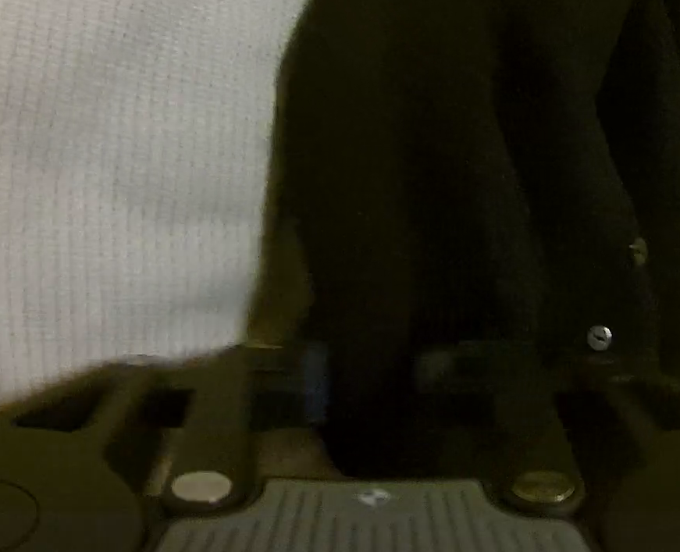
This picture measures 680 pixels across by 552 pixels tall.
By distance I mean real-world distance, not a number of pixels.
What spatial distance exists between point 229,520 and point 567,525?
3.7 cm

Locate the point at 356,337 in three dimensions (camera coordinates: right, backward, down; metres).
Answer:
(0.004, -0.150, 0.016)

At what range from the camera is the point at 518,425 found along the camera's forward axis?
7.9 cm

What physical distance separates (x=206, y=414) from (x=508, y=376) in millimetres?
50

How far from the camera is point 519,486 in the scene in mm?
64

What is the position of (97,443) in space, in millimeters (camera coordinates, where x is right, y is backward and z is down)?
(-33, -73, 23)

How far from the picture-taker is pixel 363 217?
155mm

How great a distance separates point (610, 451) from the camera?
0.074m

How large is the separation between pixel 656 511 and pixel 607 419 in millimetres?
24

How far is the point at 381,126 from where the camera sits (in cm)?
15.8

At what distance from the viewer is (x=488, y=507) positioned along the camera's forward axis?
0.063m

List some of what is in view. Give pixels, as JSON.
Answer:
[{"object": "black knit garment", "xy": [462, 71]}]

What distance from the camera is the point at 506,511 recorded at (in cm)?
6.2

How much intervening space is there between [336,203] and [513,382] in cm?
7.7

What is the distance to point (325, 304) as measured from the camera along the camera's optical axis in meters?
0.152
